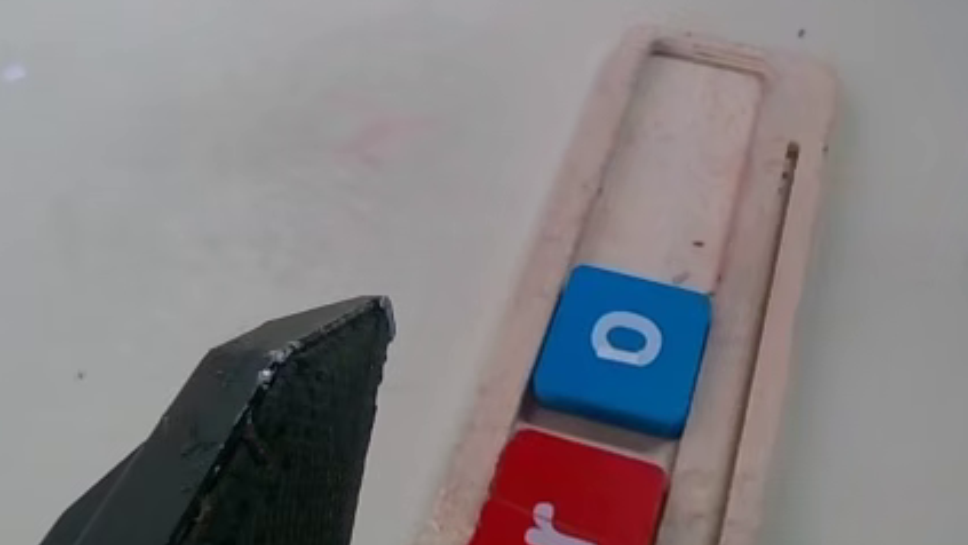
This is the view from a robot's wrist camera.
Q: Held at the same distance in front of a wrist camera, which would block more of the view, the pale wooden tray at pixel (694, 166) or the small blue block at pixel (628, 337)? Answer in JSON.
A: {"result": "the pale wooden tray"}
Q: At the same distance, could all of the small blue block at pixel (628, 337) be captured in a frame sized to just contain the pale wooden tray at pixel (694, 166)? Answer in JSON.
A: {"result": "yes"}
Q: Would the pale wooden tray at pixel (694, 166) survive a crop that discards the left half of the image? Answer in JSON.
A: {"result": "yes"}
